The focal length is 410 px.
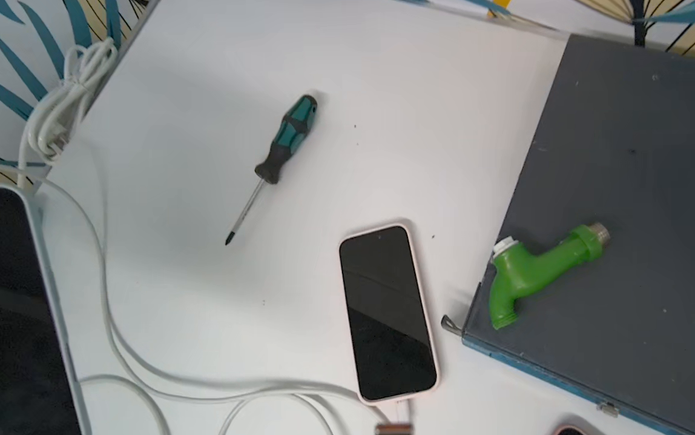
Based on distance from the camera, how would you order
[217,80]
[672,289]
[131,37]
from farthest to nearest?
[131,37] → [217,80] → [672,289]

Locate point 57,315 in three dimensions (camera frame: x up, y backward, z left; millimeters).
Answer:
(-54, -252, 166)

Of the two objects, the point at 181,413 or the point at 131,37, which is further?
the point at 131,37

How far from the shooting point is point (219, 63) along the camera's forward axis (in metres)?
0.552

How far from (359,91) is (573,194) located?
10.13 inches

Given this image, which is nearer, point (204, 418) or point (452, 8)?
point (204, 418)

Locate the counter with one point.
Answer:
[290, 55]

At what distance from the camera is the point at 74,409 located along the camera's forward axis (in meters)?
0.244

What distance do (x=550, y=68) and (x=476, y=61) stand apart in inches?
3.06

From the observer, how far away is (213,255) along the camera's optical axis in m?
0.453

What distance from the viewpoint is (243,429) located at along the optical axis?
1.240ft

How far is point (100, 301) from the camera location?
1.548 ft

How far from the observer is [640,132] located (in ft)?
1.066

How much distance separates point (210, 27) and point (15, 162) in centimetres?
31.3

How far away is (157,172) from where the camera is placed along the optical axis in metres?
0.515

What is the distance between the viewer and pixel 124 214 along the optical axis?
0.507 m

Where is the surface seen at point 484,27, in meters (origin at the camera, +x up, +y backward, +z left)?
(0.198, -0.464, -0.157)

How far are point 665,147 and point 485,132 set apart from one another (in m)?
0.159
